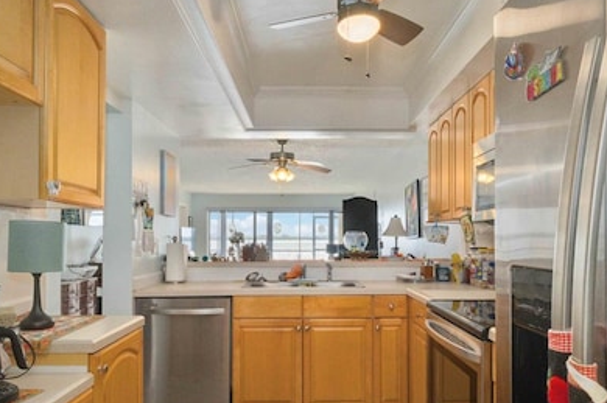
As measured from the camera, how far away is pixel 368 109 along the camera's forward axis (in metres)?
3.83

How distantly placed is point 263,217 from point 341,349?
7620 millimetres

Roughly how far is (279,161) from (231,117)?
136 cm

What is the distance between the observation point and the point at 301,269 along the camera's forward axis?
3.74 metres

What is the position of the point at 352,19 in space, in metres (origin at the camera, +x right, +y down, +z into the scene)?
(0.20, -0.74, 1.96)

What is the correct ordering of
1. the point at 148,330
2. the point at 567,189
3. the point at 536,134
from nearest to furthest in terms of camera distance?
the point at 567,189, the point at 536,134, the point at 148,330

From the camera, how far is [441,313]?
2.05 metres

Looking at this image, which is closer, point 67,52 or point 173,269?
point 67,52

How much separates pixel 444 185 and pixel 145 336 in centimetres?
225

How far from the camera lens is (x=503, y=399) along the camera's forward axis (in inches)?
41.6

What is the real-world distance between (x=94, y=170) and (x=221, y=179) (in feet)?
20.3

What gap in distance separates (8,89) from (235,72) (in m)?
1.54

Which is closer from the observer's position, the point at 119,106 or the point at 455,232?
the point at 119,106

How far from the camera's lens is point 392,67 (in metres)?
3.35

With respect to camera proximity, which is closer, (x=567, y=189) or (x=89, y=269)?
(x=567, y=189)

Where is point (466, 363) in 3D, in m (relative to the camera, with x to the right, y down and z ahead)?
(0.65, 0.65, 1.73)

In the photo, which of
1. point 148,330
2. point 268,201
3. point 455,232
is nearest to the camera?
point 148,330

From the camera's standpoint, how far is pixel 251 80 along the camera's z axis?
3.45 metres

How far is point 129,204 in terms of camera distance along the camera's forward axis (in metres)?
3.01

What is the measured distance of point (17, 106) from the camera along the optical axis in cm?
158

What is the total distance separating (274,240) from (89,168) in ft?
28.4

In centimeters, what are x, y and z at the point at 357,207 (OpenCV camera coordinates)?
(86, 13, 718)

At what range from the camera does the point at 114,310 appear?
2921 mm
